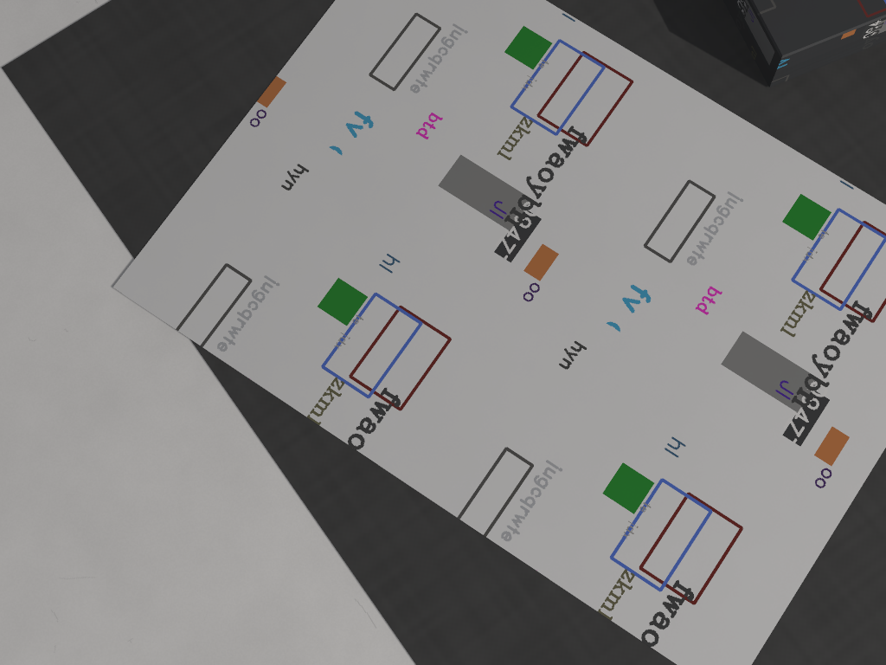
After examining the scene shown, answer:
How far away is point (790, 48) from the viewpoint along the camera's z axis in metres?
0.706

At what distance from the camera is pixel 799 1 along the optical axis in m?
0.712

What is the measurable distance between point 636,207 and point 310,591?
8.19 inches

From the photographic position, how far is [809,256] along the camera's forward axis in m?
0.710

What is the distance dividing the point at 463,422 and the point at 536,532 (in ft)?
0.173

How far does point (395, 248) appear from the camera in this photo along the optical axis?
2.335 feet

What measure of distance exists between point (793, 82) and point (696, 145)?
52 mm

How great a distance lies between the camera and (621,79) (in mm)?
734

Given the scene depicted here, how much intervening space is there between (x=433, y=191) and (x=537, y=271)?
2.19 inches

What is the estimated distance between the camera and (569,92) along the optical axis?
73.2 centimetres

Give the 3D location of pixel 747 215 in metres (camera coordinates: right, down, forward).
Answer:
(0.127, -0.049, 0.716)

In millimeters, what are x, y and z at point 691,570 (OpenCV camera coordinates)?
(97, 93, 672)

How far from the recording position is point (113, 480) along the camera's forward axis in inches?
26.92

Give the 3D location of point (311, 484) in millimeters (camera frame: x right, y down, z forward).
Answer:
(-52, 60, 683)

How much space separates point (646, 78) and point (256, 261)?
184mm

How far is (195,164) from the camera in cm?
72.3

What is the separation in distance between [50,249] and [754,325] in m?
0.292

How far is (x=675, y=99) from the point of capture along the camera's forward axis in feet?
2.399
